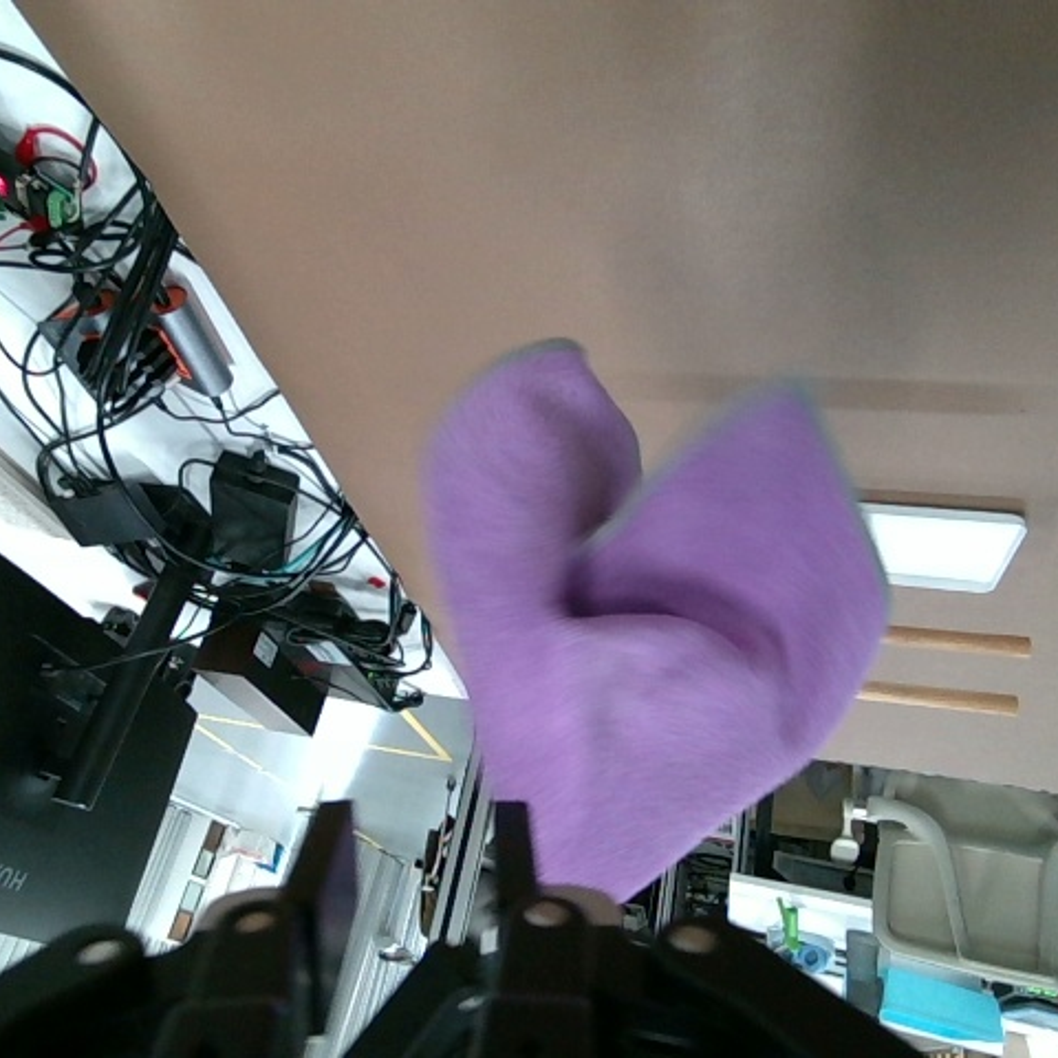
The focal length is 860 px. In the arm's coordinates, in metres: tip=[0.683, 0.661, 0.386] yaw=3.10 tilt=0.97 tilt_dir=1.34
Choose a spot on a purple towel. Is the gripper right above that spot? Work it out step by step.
Purple towel: pixel (666, 638)
Spot straight below the gripper: (422, 842)
Offset right in the picture ~ 0.051 m
Offset up in the picture ~ -0.096 m, after correcting for the viewing angle (in raw pixels, the point is above the landing spot)
Picture right, in the arm's axes = (cos(yaw), sin(yaw)) = (cos(3.10), sin(3.10)) = (-0.999, 0.042)
Picture up, in the arm's axes = (-sin(yaw), cos(yaw)) = (-0.042, -0.999)
Move = offset right * picture right + offset up * picture up = 0.051 * (-0.999, 0.042) + (-0.096) * (-0.042, -0.999) = (-0.047, 0.098) m
Target = tip + move = (0.683, 0.661) + (-0.047, 0.098) = (0.636, 0.759) m
Distance to move = sqrt((-0.047)**2 + 0.098**2) = 0.109 m
Lined up (within 0.02 m)? 0.109 >= 0.02, so no
